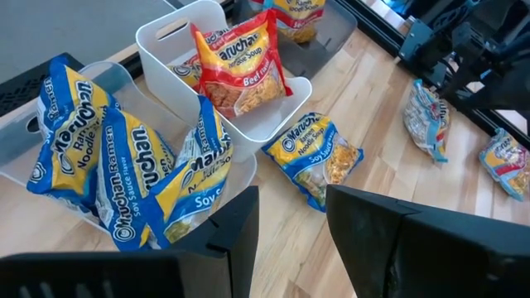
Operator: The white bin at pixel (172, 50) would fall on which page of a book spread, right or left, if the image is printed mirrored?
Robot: right
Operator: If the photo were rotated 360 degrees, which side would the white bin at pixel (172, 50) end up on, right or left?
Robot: left
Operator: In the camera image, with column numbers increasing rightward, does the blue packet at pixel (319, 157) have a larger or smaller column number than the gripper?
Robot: larger
